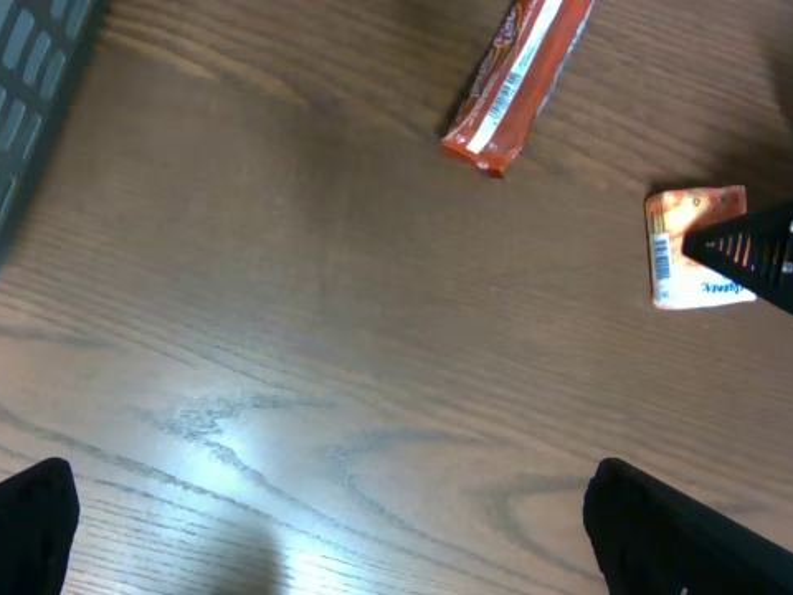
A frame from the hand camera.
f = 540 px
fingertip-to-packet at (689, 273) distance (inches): 13.4
